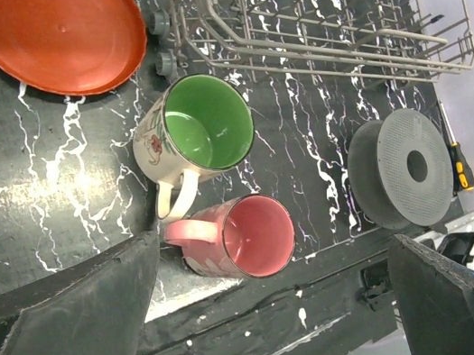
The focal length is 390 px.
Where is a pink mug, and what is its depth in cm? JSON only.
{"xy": [236, 239], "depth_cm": 49.2}
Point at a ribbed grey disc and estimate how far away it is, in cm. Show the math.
Location: (413, 158)
Endpoints: (398, 110), (431, 223)
Apparent size = √((431 − 398)² + (223 − 110)²) = 118 px
Actual size ≈ 19.5 cm
Distance from the camera = focal length × actual size ÷ apparent size = 390 × 19.5 ÷ 118 = 64.4 cm
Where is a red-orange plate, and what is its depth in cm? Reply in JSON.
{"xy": [55, 25], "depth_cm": 42.3}
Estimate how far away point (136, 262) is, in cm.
12.7
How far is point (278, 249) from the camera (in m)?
0.42
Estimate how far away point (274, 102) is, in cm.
58.3
